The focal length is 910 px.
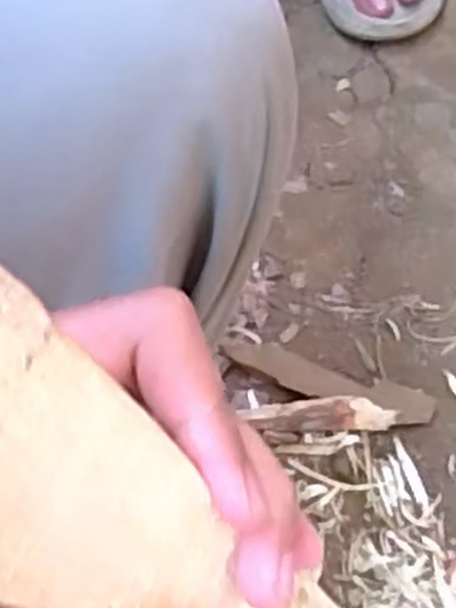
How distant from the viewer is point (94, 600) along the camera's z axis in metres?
0.165

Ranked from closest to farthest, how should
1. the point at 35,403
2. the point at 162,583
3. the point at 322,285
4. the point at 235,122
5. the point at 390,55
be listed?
the point at 35,403
the point at 162,583
the point at 235,122
the point at 322,285
the point at 390,55

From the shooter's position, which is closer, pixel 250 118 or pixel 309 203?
pixel 250 118

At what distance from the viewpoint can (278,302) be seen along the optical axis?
2.371ft

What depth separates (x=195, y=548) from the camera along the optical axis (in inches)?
7.37

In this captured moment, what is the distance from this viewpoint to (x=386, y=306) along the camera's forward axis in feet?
2.365

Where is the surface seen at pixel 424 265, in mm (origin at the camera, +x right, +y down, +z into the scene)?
(161, -32, 738)

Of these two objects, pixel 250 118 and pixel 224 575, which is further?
pixel 250 118

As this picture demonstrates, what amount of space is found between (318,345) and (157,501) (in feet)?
1.767

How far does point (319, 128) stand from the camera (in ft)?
2.576

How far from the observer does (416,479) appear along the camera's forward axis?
0.659 metres

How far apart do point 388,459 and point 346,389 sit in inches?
2.35

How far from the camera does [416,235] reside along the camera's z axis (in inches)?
29.50

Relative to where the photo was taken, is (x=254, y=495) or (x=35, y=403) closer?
(x=35, y=403)

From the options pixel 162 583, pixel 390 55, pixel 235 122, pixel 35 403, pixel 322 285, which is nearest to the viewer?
pixel 35 403

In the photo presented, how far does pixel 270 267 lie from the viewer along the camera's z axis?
731mm

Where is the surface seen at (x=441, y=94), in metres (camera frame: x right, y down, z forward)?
(0.192, -0.188, 0.803)

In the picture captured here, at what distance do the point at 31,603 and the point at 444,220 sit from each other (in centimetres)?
65.3

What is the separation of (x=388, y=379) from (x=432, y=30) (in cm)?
34.3

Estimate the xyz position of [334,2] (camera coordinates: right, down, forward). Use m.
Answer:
(0.097, -0.273, 0.812)

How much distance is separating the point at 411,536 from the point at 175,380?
0.488m

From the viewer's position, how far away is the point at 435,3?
0.804 metres

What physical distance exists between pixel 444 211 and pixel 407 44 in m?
0.171
